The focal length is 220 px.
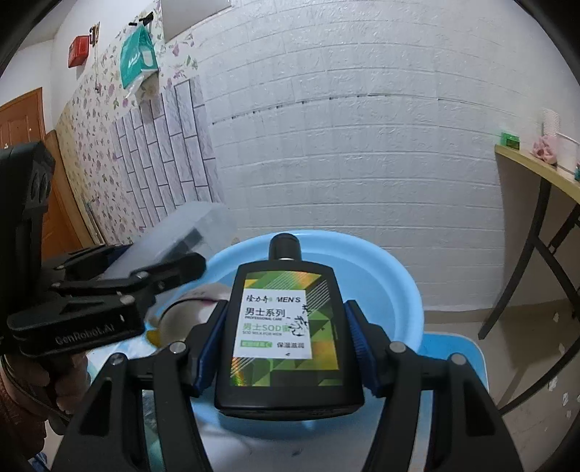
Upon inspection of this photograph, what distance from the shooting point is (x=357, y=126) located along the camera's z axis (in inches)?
19.77

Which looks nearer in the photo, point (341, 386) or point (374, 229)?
point (341, 386)

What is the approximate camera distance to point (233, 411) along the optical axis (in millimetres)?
67

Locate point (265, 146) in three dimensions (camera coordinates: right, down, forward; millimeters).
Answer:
(-63, -289, 607)

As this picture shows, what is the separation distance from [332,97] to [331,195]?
284 mm

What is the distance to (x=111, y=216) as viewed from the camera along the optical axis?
107.4cm

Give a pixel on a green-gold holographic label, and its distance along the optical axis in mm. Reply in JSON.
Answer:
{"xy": [286, 326], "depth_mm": 93}

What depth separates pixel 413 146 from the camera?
478mm

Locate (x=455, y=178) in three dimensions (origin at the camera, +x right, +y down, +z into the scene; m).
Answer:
(0.471, -0.185, 0.474)

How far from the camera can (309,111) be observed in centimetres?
51.6

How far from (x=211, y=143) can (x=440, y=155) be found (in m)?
0.69

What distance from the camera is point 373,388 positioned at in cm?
6.4

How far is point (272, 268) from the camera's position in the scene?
0.395 ft

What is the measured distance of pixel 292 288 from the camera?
111mm

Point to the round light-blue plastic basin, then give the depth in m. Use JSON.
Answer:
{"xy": [384, 276], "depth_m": 0.216}

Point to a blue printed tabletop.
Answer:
(460,348)

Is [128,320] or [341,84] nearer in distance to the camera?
[128,320]

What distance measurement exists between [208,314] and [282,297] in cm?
5.6

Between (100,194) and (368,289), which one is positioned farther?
(100,194)

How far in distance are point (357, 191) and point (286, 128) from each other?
26.9 cm
